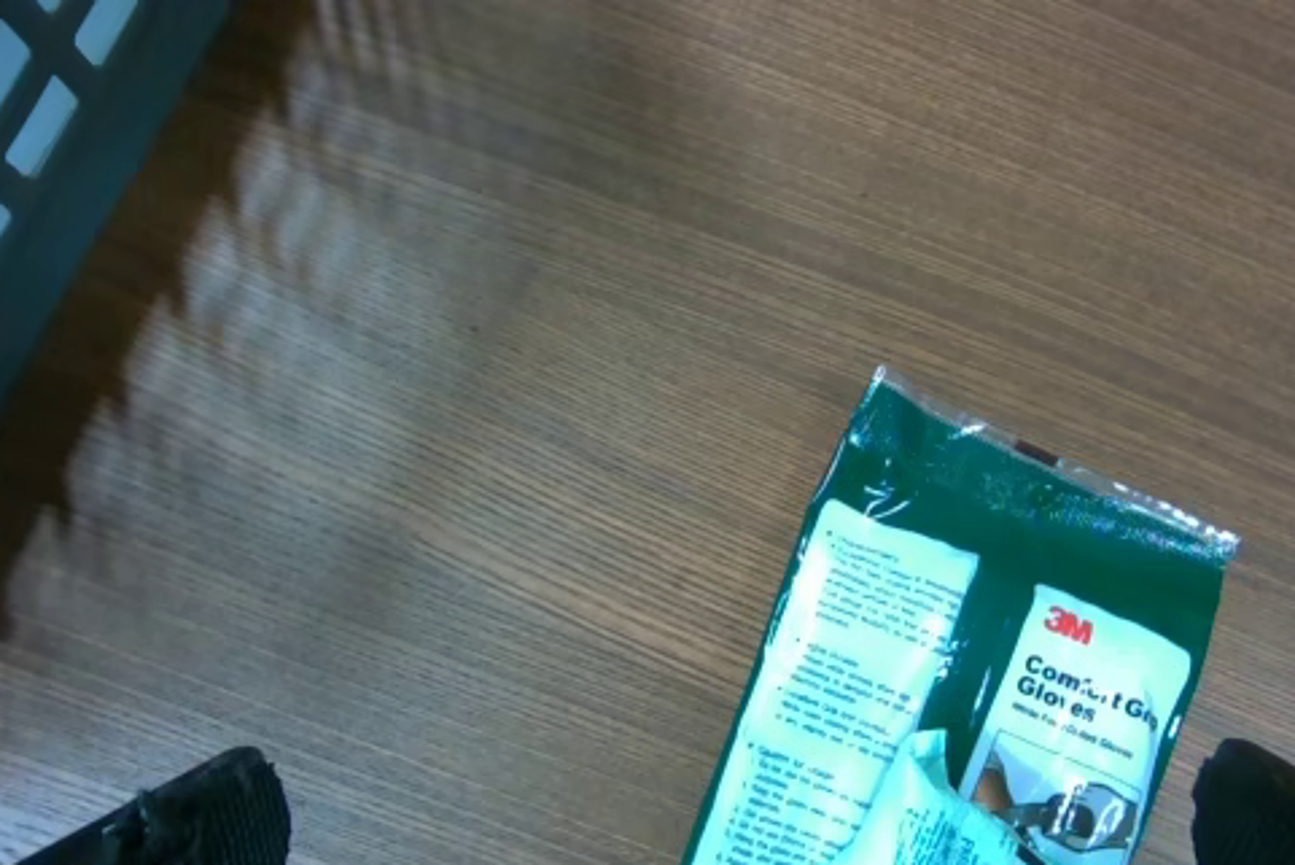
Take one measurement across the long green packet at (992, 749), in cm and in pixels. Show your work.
Physical size ≈ 12.9 cm
Endpoints: (755, 664), (1150, 807)
Size in the image = √((1150 - 755)² + (807 - 664)²) = 420 px
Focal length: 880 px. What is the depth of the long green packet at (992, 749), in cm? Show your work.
Distance = focal length · physical size / size in the image = 880 · 12.9 / 420 = 27.0 cm
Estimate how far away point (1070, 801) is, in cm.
26.2
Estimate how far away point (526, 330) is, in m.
0.286
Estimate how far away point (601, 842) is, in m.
0.262
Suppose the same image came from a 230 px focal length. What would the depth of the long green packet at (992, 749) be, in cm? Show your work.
Distance = focal length · physical size / size in the image = 230 · 12.9 / 420 = 7.1 cm
